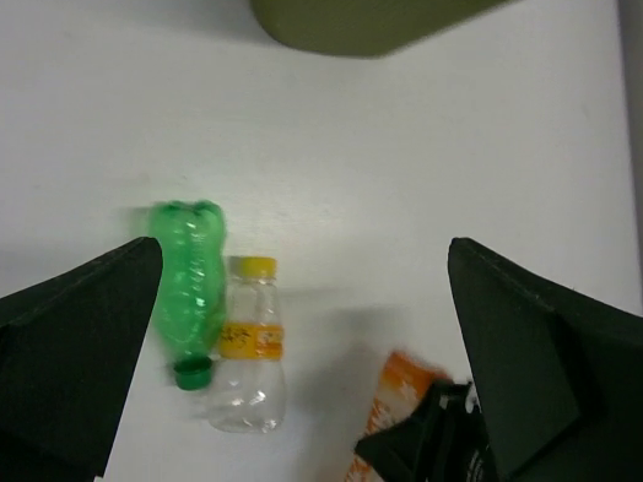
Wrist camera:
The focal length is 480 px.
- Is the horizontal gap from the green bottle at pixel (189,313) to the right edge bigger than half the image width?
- Yes.
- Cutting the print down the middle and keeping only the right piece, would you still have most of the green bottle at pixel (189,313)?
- No.
